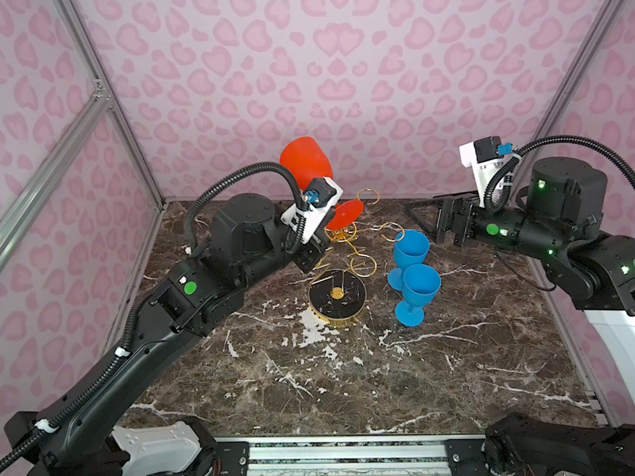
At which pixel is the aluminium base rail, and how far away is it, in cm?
(301, 464), 75.7 cm
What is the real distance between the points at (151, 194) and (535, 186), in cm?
111.7
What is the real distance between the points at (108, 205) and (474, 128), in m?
1.054
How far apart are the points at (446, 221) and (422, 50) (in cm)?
61.3
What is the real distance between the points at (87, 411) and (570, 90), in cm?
118.6
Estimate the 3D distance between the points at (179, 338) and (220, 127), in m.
0.785
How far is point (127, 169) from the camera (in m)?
1.090
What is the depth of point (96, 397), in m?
0.386
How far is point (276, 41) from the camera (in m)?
0.890
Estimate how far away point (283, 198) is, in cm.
123.3
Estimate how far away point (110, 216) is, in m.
1.009
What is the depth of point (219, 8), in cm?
83.8
